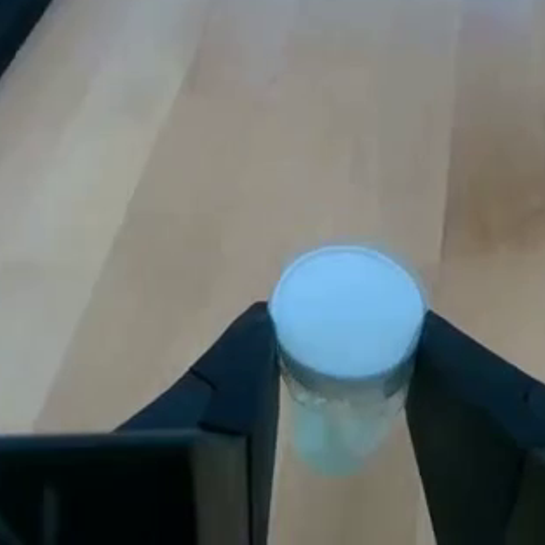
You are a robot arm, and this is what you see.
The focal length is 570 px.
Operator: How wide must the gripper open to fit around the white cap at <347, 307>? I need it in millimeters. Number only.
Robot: 25
